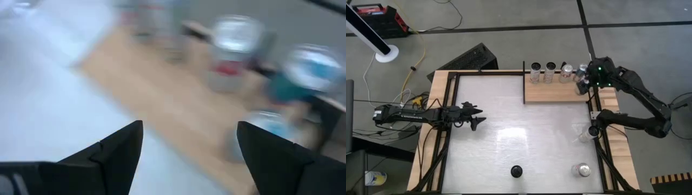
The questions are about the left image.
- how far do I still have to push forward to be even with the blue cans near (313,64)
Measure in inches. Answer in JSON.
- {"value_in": 3.4}
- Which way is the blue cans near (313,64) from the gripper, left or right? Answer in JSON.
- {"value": "right"}
